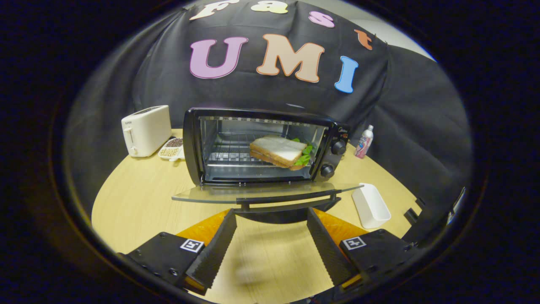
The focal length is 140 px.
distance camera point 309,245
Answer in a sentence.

In this image, the depth of point 309,245 is roughly 198 millimetres.

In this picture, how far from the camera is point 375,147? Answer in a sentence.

The z-distance from the camera to point 375,147 is 864 millimetres.

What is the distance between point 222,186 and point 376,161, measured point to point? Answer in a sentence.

The Euclidean distance from point 222,186 to point 376,161 measures 1102 millimetres.

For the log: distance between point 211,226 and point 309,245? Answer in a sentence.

Point 211,226 and point 309,245 are 197 millimetres apart.

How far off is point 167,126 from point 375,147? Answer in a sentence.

A straight line from point 375,147 to point 167,126 would be 1320 millimetres long.

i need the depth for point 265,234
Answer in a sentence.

The camera is separated from point 265,234 by 217 millimetres.

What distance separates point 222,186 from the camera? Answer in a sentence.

The range from the camera to point 222,186 is 284 millimetres.

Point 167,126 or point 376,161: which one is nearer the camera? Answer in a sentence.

Of point 167,126 and point 376,161, the lower depth value goes to point 167,126.

